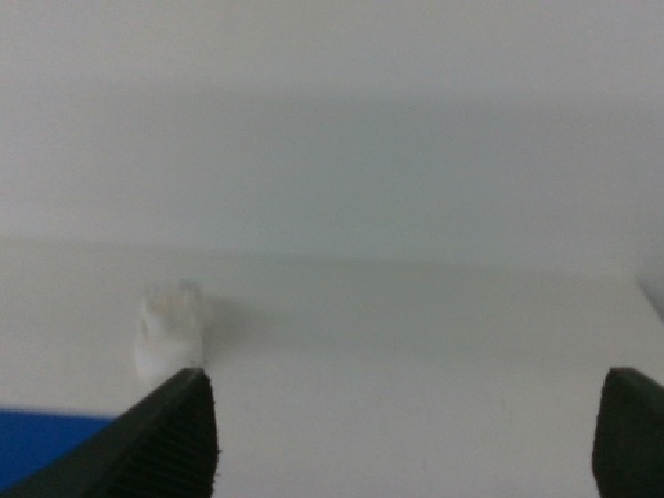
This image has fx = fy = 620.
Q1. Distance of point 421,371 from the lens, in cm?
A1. 47.6 centimeters

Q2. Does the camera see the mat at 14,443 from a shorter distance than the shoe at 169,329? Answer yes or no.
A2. yes

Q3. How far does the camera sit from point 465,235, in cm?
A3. 64.5 centimeters

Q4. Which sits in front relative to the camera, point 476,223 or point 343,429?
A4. point 343,429

